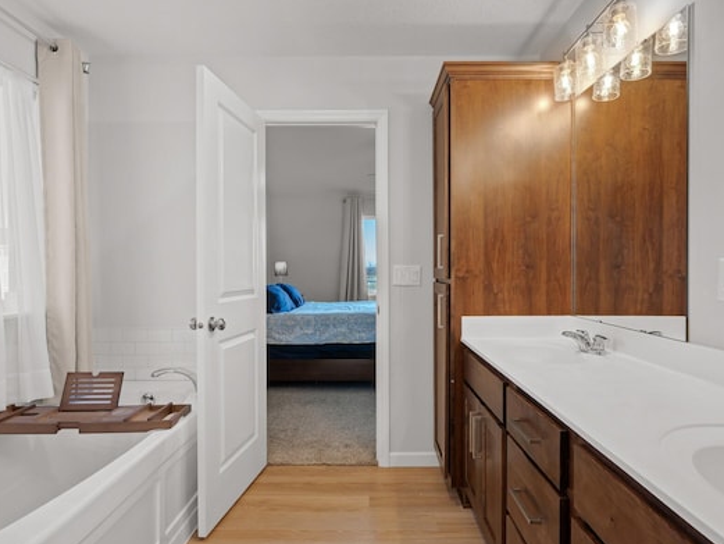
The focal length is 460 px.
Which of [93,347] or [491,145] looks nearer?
[491,145]

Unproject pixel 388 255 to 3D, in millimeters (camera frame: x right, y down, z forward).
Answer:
(155, -99, 2690)

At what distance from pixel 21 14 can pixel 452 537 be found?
3155mm

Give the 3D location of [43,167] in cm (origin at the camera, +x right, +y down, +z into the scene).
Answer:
(-161, -53, 228)

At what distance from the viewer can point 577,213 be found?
2094 mm

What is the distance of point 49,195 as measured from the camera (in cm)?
229

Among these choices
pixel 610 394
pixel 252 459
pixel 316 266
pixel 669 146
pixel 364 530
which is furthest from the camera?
pixel 316 266

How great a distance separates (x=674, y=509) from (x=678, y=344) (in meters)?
0.96

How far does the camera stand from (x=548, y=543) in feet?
3.75

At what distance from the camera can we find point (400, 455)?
107 inches

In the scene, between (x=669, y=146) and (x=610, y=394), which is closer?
(x=610, y=394)

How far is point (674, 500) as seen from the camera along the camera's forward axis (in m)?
0.67

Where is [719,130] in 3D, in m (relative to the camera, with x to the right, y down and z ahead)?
(1.03, -0.41, 1.31)

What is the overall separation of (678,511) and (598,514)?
30 centimetres

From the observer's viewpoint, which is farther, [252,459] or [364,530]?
[252,459]

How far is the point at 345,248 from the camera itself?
7.00 meters

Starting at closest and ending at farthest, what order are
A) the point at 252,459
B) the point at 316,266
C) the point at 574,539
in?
the point at 574,539
the point at 252,459
the point at 316,266

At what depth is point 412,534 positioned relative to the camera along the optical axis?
2.02m

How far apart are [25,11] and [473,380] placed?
2.74 metres

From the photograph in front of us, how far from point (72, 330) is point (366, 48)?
86.5 inches

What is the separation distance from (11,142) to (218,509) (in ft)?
6.35

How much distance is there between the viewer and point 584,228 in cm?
204

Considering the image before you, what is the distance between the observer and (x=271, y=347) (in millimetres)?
4097
